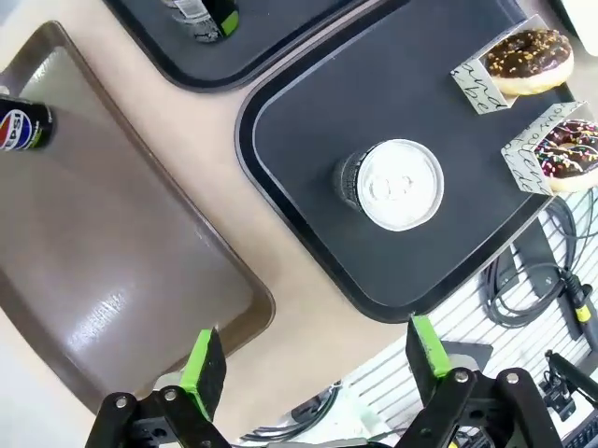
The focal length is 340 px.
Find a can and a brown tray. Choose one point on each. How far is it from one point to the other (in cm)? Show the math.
Can: pixel (393, 181), depth ≈ 18.7 cm
Brown tray: pixel (117, 271), depth ≈ 30.2 cm
Offset in the image plane ≈ 24.8 cm
Depth offset = 30.2 − 18.7 = 11.5 cm
Straight-line distance = √(offset in the image plane² + depth offset²) = √(24.8² + 11.5²) = 27.3 cm
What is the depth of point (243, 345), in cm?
30.8
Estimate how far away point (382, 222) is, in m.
0.191
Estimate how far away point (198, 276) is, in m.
0.310
